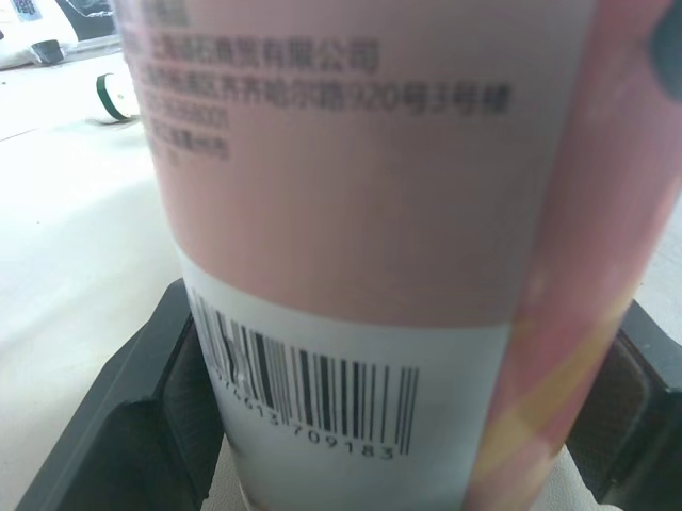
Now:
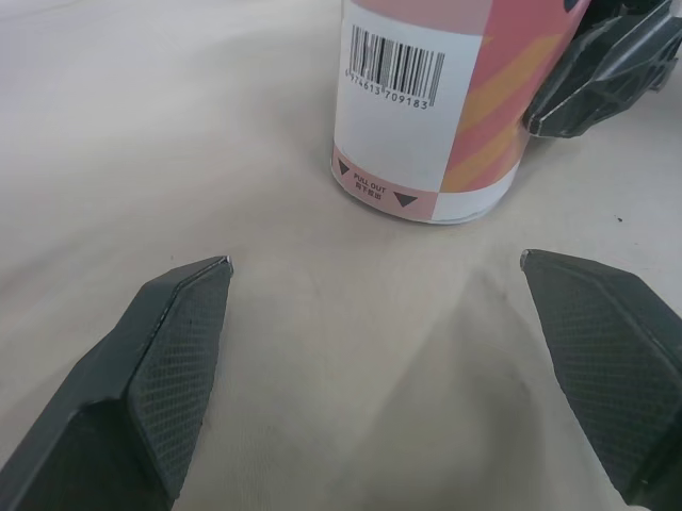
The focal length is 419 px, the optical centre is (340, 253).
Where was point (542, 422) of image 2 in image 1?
out of view
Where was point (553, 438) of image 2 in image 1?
out of view
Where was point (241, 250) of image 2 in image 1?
out of view
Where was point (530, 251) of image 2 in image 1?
out of view
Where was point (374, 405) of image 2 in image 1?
out of view
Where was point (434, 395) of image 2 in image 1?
out of view
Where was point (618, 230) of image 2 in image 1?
out of view
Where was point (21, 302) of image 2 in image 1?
out of view
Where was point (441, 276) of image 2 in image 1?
out of view
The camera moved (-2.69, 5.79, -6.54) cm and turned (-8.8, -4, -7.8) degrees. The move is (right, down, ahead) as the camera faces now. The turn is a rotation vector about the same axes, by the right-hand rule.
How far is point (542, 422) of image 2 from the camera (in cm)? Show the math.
Same point in image 1: out of view, so can't triangulate
Depth by eye ≈ 8.9 cm
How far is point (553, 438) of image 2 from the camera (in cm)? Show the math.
Same point in image 1: out of view, so can't triangulate
Depth by eye ≈ 8.7 cm
